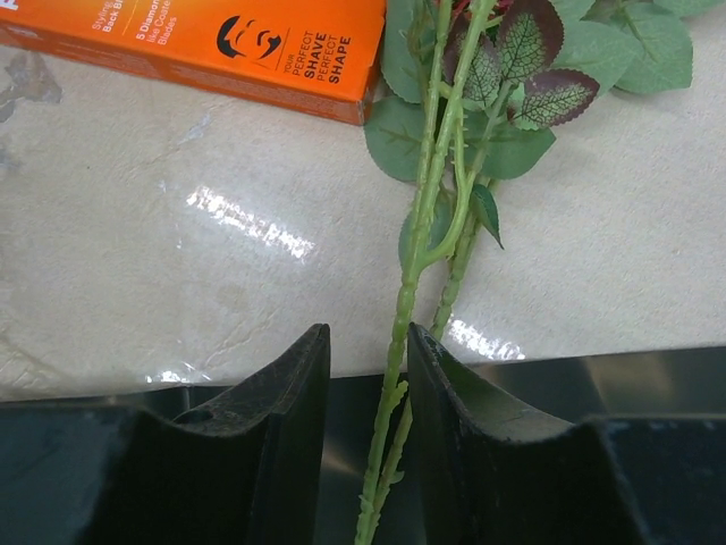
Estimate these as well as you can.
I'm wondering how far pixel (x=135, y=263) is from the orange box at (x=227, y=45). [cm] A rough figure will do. ~10cm
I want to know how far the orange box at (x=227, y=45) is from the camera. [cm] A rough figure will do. ~17cm
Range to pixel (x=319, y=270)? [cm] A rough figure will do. ~19cm
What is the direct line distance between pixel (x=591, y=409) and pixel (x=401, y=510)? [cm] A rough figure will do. ~9cm
